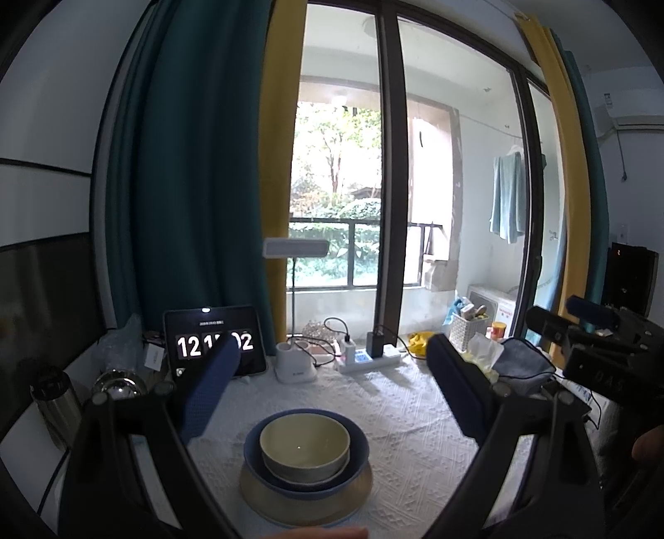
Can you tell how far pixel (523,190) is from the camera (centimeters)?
141.6

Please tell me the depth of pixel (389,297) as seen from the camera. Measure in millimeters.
808

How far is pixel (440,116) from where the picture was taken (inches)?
73.9

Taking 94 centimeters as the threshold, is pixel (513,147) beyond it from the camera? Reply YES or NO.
YES

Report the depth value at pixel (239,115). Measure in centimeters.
47.1

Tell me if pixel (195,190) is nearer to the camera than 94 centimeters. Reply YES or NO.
YES

